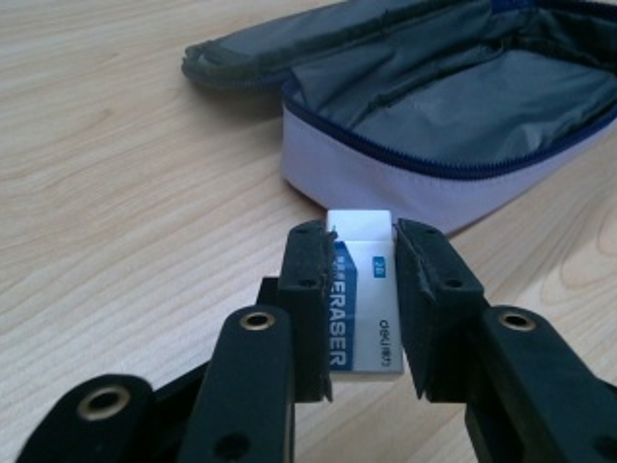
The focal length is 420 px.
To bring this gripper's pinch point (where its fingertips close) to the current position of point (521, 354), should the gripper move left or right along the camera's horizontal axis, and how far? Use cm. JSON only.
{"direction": "right", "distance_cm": 1.9}

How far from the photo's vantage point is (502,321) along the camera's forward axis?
70mm

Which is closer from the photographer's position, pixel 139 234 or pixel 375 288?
pixel 375 288

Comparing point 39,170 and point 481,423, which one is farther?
point 39,170

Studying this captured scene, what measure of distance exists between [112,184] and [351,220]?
0.137 meters

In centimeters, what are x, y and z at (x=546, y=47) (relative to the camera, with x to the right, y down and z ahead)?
(15.9, -12.3, 27.2)

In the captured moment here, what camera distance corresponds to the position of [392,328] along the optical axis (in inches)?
3.77

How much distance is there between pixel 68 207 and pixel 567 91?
27.8 cm

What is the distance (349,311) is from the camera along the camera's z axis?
0.326 feet

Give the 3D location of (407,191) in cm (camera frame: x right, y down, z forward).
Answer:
(3.6, -1.4, 14.8)

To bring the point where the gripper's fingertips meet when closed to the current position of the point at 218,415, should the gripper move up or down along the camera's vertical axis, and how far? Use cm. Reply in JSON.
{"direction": "down", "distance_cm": 1.7}

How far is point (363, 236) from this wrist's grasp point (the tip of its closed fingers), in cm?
0.9

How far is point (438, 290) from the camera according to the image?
0.245 ft

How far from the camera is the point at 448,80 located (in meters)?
0.254

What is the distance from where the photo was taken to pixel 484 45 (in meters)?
0.272

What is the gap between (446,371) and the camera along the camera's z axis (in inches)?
3.06

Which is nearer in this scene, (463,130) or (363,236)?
(363,236)

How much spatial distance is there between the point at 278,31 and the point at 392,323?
0.216 metres

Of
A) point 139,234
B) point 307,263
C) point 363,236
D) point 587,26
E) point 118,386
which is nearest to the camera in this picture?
point 118,386

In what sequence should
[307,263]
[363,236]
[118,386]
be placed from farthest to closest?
1. [363,236]
2. [307,263]
3. [118,386]

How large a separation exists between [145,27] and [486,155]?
25.7cm

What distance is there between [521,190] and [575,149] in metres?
0.029

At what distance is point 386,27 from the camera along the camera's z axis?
22.8 centimetres

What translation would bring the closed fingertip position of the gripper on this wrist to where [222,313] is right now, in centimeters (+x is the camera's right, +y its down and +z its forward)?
(-4.7, 2.6, 5.2)

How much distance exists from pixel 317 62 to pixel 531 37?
0.540 feet

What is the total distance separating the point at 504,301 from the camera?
171 mm

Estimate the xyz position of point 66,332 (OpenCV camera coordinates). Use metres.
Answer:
(-0.091, 0.038, 0.158)
